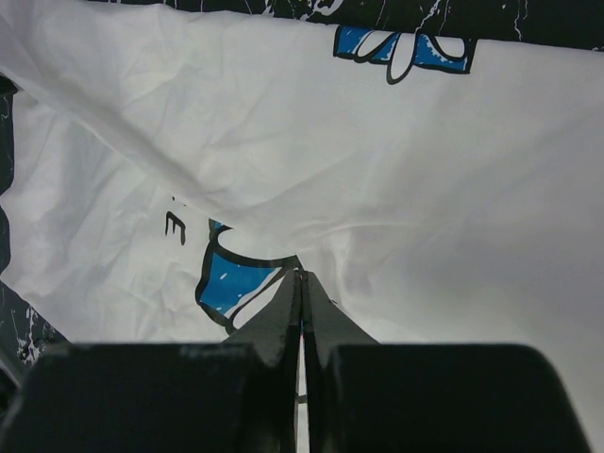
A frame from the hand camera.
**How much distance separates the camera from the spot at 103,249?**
Approximately 0.352 metres

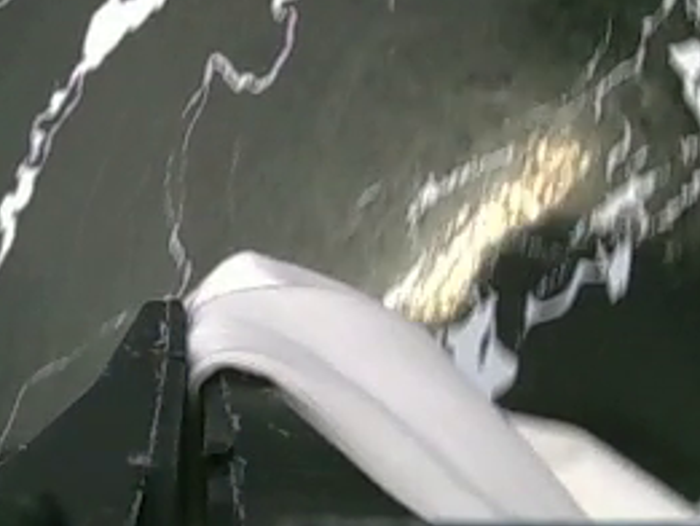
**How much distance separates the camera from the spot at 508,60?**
Approximately 0.224 metres

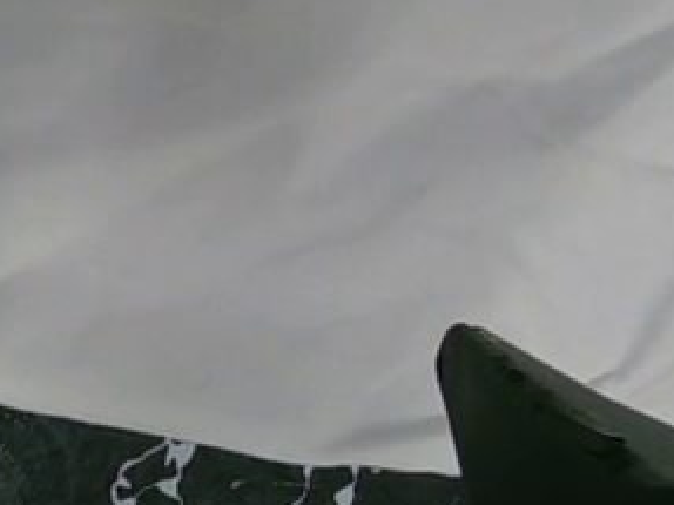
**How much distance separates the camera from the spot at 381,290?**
Approximately 0.226 metres

